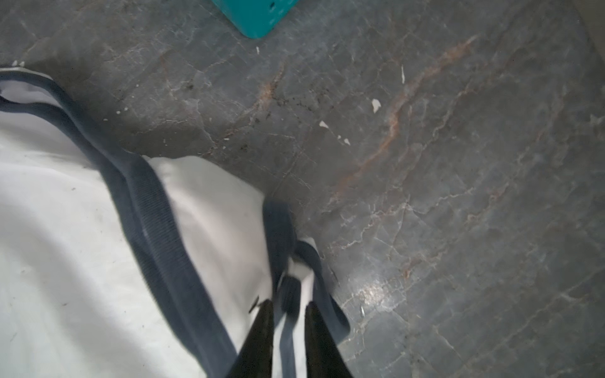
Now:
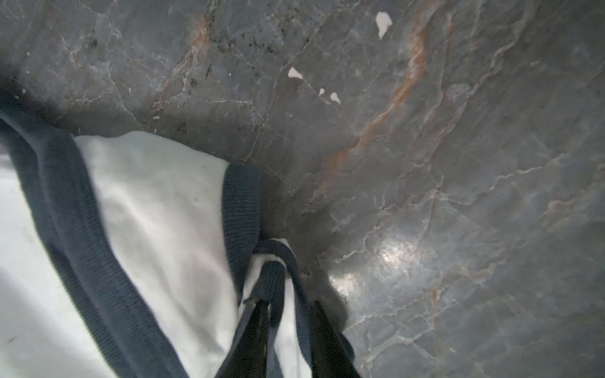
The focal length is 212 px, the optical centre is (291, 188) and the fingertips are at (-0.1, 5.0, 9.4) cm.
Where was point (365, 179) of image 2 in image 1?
[363, 192]
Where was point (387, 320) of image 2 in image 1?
[375, 293]
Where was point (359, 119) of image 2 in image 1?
[361, 156]
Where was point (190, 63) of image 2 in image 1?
[257, 109]
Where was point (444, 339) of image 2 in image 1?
[412, 307]
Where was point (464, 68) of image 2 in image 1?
[419, 135]
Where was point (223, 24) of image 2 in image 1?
[281, 90]
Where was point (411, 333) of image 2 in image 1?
[391, 303]
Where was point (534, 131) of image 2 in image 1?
[457, 173]
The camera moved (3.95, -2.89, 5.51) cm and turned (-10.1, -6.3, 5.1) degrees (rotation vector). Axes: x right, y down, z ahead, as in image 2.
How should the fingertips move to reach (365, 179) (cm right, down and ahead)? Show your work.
Match in image 1: (363, 192)
Lens distortion: small
Corrected for the turn = (363, 192) rotated by (10.1, 6.3, -5.1) degrees = (390, 146)
Disparity in y = 146 - 179 = -33 px
Pixels from centre = 146 - 188 = -42 px
Depth = (focal length * move down - pixels from centre * move ahead) / disparity = (212 * (-2.89) - (-42) * 5.51) / (-33) = (-612.68 - (-231.42)) / (-33) = -381.26 / (-33) = 11.6 cm
Right of the camera = (x - centre x) * depth / focal length = (365 - 291) * 11.6 / 212 = 4.0 cm
Down from the camera = (y - centre y) * depth / focal length = (179 - 188) * 11.6 / 212 = -0.5 cm
Offset = (right, down, depth) - fingertips = (4.0, -0.5, 11.6) - (-0.1, 5.0, 9.4) = (4.1, -5.5, 2.2) cm
Between the fingers? no
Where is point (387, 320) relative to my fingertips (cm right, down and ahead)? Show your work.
Match in image 1: (375, 293)
Lens distortion: small
Corrected for the turn = (375, 293) rotated by (10.1, 6.3, -5.1) degrees = (404, 245)
Disparity in y = 245 - 320 = -75 px
Pixels from centre = 245 - 188 = 57 px
Depth = (focal length * move down - pixels from centre * move ahead) / disparity = (212 * (-2.89) - 57 * 5.51) / (-75) = (-612.68 - 314.07) / (-75) = -926.75 / (-75) = 12.4 cm
Right of the camera ~ 5.7 cm
Down from the camera ~ 7.3 cm
Offset = (right, down, depth) - fingertips = (5.7, 7.3, 12.4) - (-0.1, 5.0, 9.4) = (5.8, 2.3, 3.0) cm
Between the fingers? no
